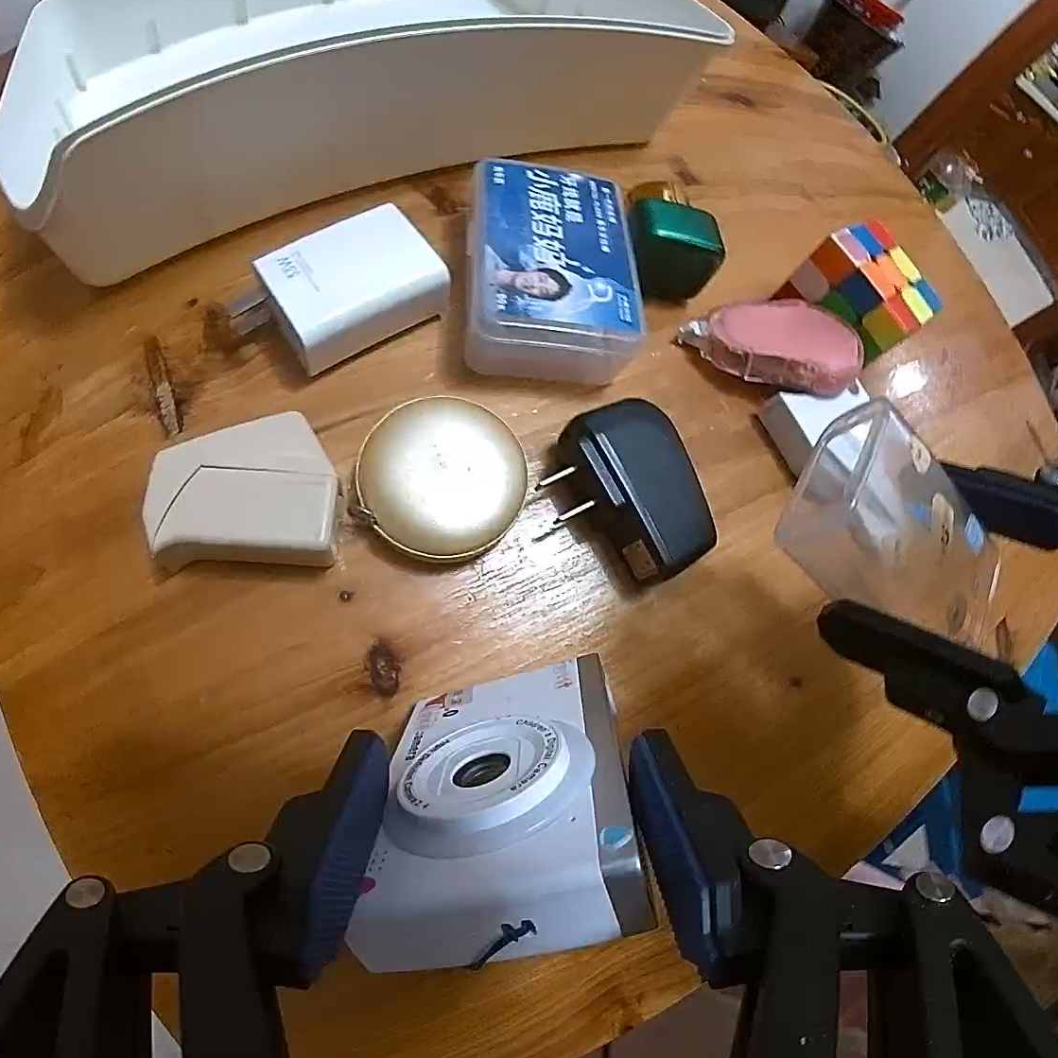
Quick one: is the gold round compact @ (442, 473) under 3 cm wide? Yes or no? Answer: no
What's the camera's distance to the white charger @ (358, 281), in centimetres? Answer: about 16.0 cm
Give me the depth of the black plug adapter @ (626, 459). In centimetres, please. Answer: about 17.1 cm
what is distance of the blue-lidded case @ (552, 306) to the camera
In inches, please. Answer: about 6.5 in
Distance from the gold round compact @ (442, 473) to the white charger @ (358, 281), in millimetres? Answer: about 70 mm
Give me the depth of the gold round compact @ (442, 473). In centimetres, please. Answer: about 16.6 cm
